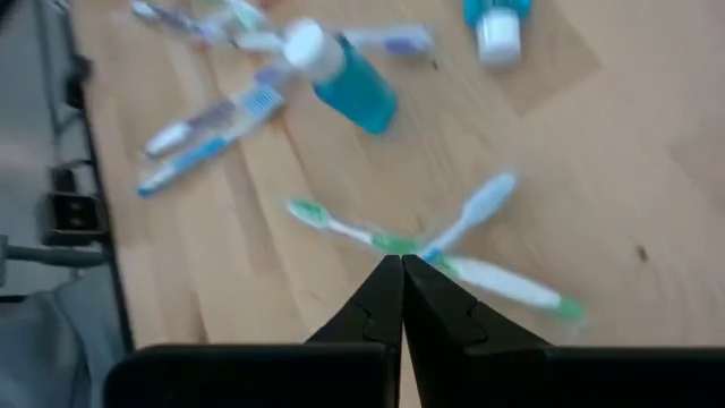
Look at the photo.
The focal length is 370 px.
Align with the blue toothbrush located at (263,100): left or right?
left
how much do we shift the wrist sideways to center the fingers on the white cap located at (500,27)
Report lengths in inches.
right 2.5
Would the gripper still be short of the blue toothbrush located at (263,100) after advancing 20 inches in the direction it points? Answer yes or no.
No
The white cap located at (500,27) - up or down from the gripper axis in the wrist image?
up
